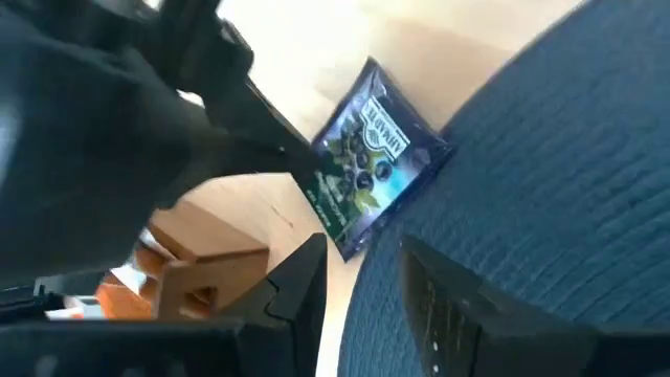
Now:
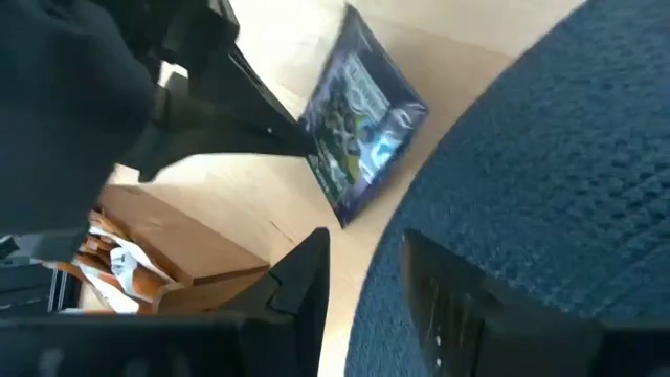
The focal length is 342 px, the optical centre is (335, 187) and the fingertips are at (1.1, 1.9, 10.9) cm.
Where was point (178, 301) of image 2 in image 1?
[181, 277]
